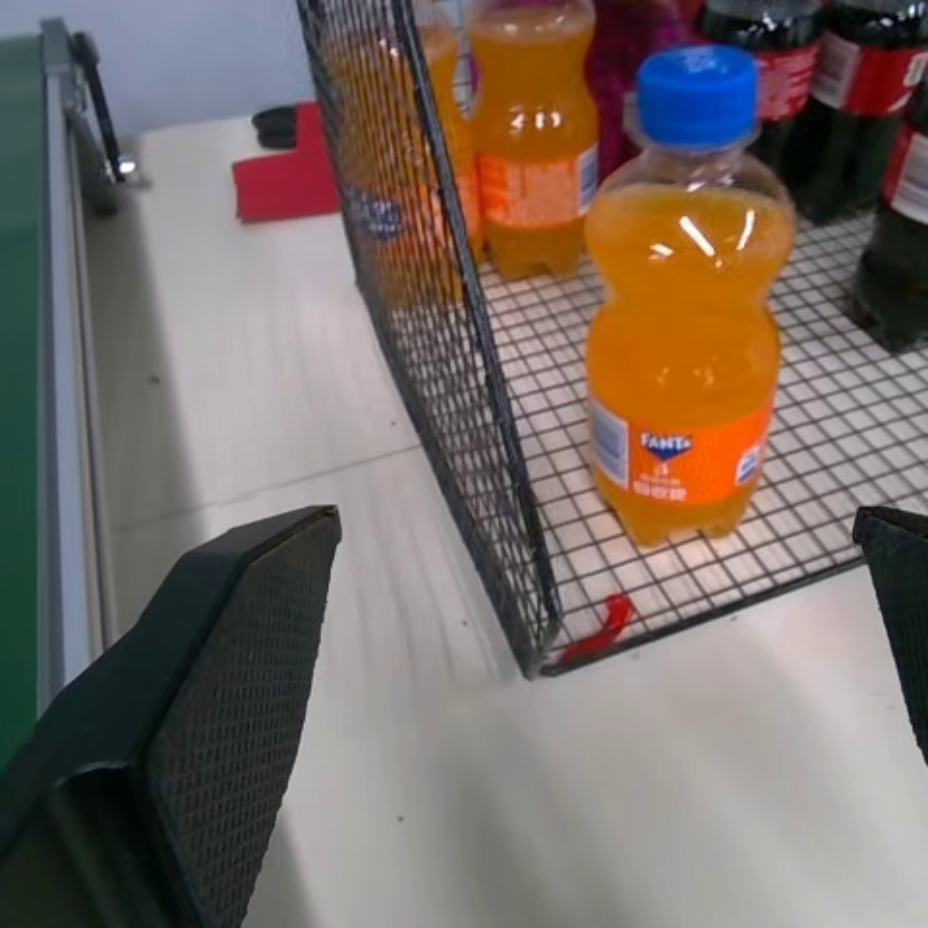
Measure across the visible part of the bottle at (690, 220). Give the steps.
Actual size: about 15.1 cm
Opposite edges: (690, 49), (690, 528)
Size in the image = 528 - 49 = 479 px
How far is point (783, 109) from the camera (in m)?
0.366
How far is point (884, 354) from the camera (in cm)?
36.2
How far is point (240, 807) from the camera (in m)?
0.071
